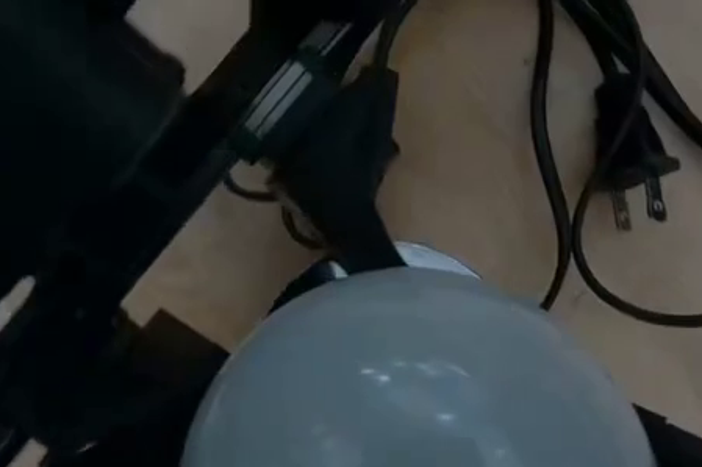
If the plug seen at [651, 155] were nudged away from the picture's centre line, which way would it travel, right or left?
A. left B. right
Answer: B
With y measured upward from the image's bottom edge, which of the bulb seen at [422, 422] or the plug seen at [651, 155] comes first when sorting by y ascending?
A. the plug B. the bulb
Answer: B
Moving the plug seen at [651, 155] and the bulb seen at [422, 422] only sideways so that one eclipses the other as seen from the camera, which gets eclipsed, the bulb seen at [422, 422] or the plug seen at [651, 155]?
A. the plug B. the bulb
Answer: A
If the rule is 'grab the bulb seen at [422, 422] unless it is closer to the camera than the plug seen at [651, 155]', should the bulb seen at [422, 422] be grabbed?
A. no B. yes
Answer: A
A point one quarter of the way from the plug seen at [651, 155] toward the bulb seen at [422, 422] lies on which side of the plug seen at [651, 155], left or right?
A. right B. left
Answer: B
